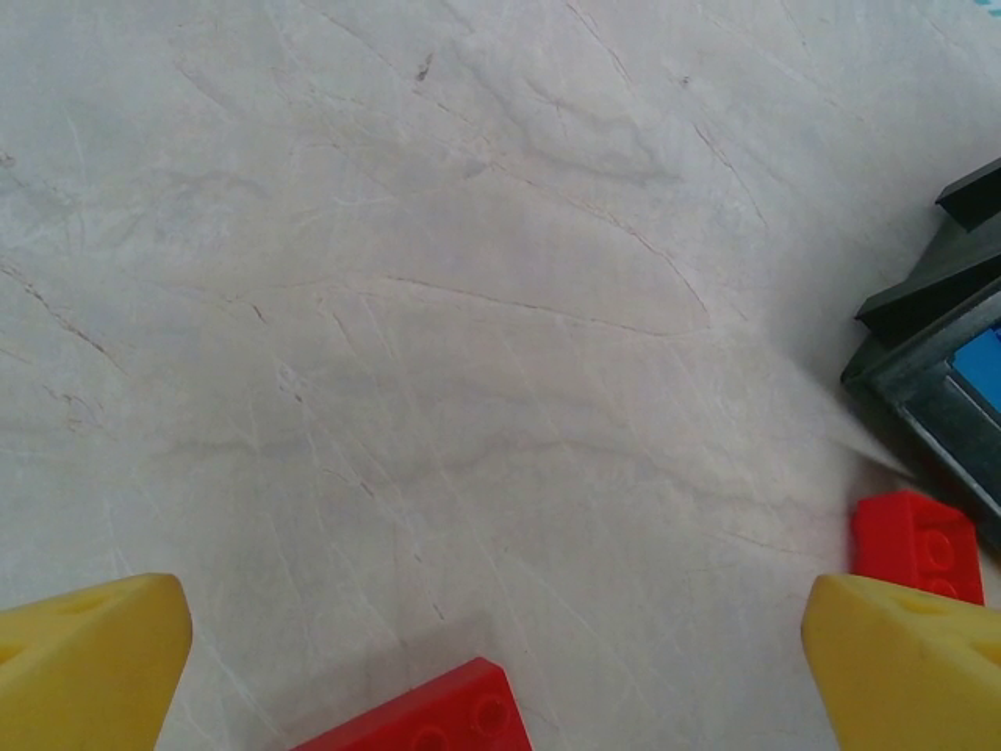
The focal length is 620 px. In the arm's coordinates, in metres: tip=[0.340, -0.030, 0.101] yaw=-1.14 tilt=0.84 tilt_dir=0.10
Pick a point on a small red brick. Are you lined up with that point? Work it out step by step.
Small red brick: pixel (415, 712)
Spot straight below the gripper: (390, 600)
Error right in the image: about 0.004 m
Error up in the image: about -0.025 m
Image right, in the arm's axes = (cos(yaw), sin(yaw)) = (cos(-1.14), sin(-1.14)) = (0.418, -0.909)
Image up, in the arm's axes = (-sin(yaw), cos(yaw)) = (0.909, 0.418)
Move = error right * image right + error up * image up = 0.004 * (0.418, -0.909) + (-0.025) * (0.909, 0.418) = (-0.021, -0.014) m
Goal = tip + move = (0.340, -0.030) + (-0.021, -0.014) = (0.319, -0.044) m
Length of the move = sqrt((-0.021)^2 + (-0.014)^2) = 0.025 m
Lined up (within 0.02 m)? 0.025 >= 0.02, so no
